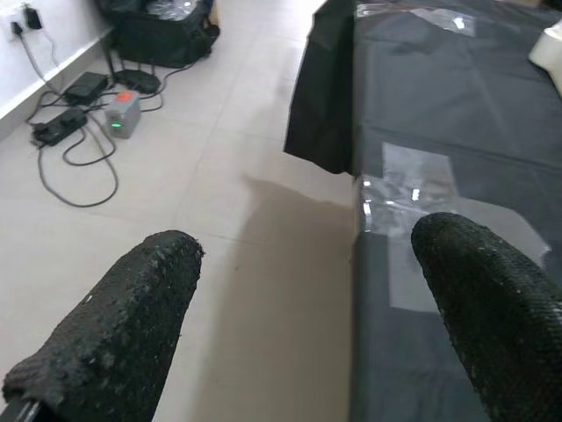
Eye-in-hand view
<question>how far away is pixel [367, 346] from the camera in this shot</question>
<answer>around 8.4 in</answer>
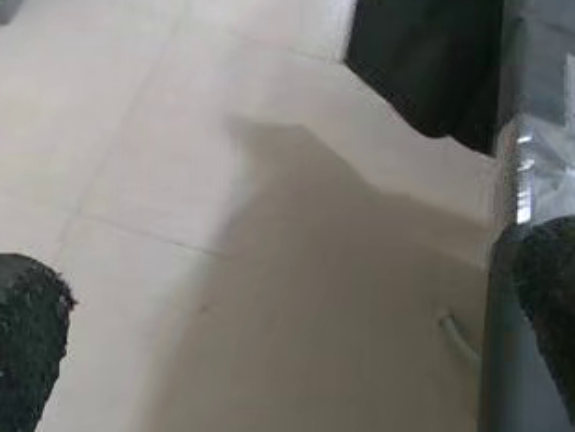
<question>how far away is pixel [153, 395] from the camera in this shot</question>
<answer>around 36.2 in</answer>
